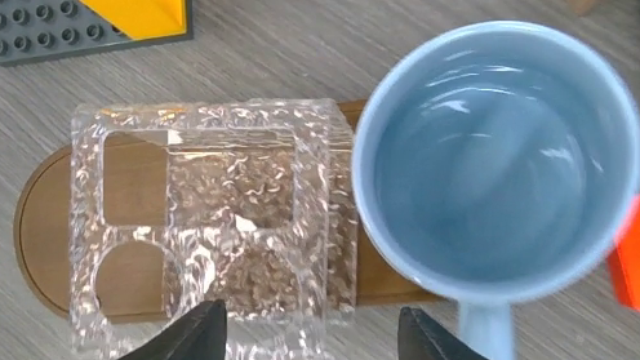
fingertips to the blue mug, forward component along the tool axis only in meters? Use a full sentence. The remaining forward travel before the fingers are even with the blue mug is 0.112 m.
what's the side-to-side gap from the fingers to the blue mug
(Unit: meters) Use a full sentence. Measured sideways from the fingers, the position of the blue mug is 0.085 m right.
